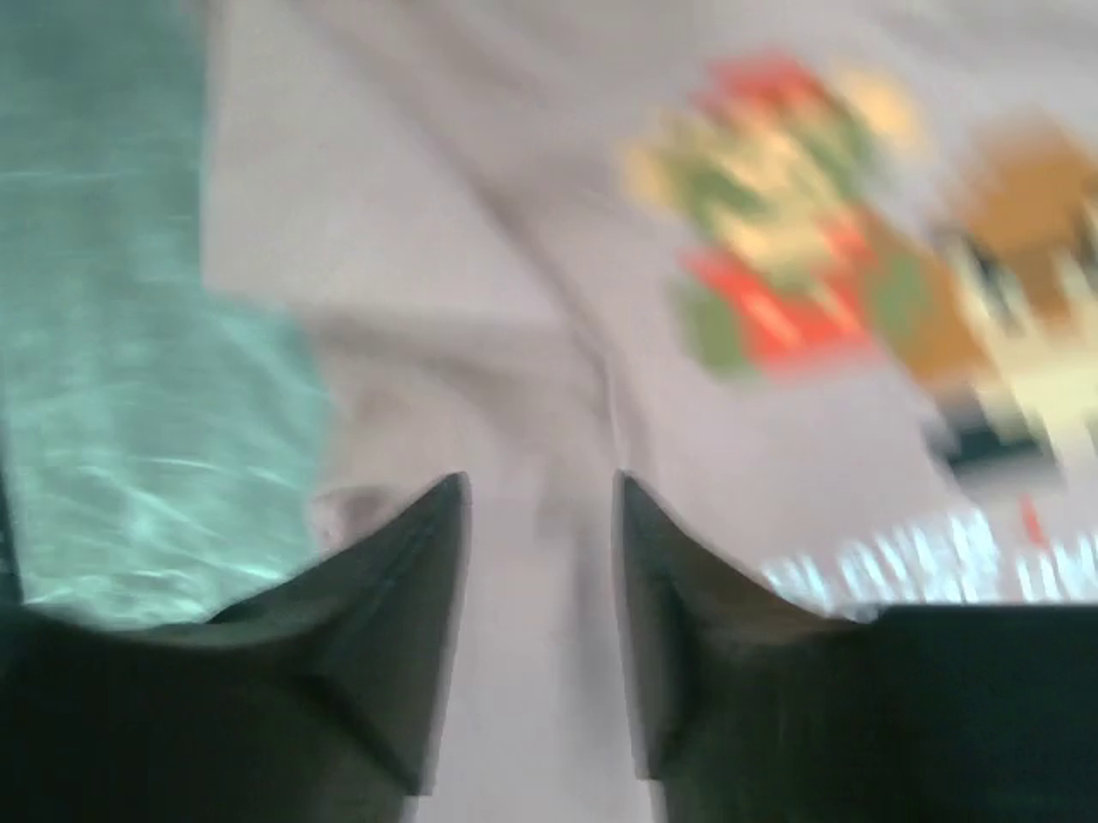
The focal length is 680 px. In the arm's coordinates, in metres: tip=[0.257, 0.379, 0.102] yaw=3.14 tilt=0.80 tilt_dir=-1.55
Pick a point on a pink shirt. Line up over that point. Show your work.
Pink shirt: at (517, 206)
Going straight down, the gripper lands at: (557, 441)
Gap right in the image ≈ -0.013 m
Gap up in the image ≈ 0.080 m
Image right, in the arm's axes = (cos(yaw), sin(yaw)) = (cos(3.14), sin(3.14)) = (-1.000, 0.002)
Image up, in the arm's axes = (-sin(yaw), cos(yaw)) = (-0.002, -1.000)
Move = gap right · image right + gap up · image up = -0.013 · (-1.000, 0.002) + 0.080 · (-0.002, -1.000) = (0.013, -0.080) m
Target = tip + move = (0.257, 0.379) + (0.013, -0.080) = (0.270, 0.299) m
Length of the move = √(0.013² + (-0.080)²) = 0.081 m
Lined up to begin with (within 0.02 m)? 0.081 ≥ 0.02, so no
